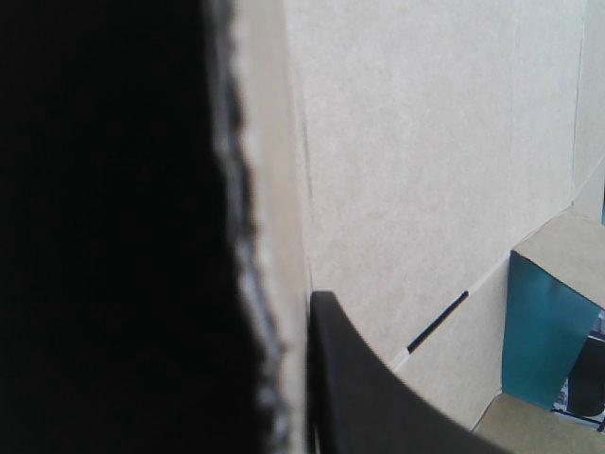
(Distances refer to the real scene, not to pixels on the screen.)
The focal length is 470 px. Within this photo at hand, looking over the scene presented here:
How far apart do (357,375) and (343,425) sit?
1.5 centimetres

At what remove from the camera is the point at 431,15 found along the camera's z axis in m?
0.18

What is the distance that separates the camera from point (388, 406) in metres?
0.07

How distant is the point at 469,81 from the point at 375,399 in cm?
18.4

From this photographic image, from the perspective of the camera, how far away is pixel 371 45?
15.7cm

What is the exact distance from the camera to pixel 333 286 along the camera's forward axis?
165 millimetres

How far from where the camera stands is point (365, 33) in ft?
0.50

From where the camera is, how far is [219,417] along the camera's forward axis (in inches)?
2.64

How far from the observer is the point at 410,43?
0.574 feet

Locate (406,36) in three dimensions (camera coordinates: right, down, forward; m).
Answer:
(0.039, -0.061, 0.172)

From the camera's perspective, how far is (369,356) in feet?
0.28

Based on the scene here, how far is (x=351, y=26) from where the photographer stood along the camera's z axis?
0.484ft

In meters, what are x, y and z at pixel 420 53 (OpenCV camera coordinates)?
(0.047, -0.058, 0.181)

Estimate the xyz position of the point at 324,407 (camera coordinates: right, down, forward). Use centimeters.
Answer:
(0.4, 3.1, 7.2)

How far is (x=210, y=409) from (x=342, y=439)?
0.068 ft
